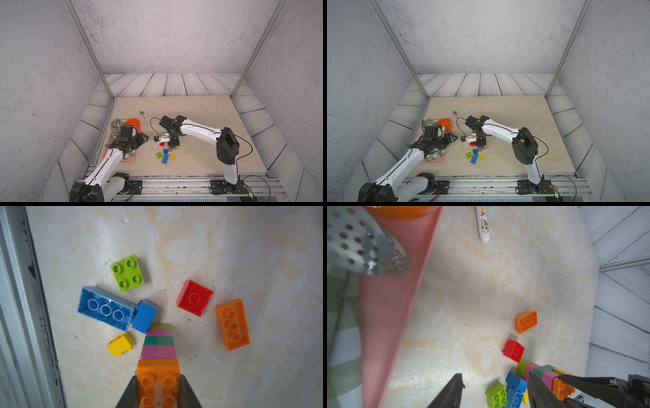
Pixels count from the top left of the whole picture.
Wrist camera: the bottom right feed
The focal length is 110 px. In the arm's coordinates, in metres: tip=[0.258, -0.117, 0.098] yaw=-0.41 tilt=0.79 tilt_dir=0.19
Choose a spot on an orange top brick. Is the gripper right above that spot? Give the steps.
Orange top brick: at (562, 388)
Where the gripper would land: (454, 348)
Offset right in the image: about 0.147 m
Offset up in the image: about -0.072 m
Image right, in the arm's axes = (cos(yaw), sin(yaw)) = (cos(-0.41), sin(-0.41)) = (0.917, -0.399)
Image up, in the arm's axes = (-sin(yaw), cos(yaw)) = (0.399, 0.917)
Move = offset right * image right + offset up * image up = 0.147 * (0.917, -0.399) + (-0.072) * (0.399, 0.917) = (0.106, -0.125) m
Goal = tip + move = (0.258, -0.117) + (0.106, -0.125) = (0.364, -0.242) m
Length of the move = sqrt(0.106^2 + (-0.125)^2) = 0.164 m
Lined up (within 0.02 m)? 0.164 >= 0.02, so no
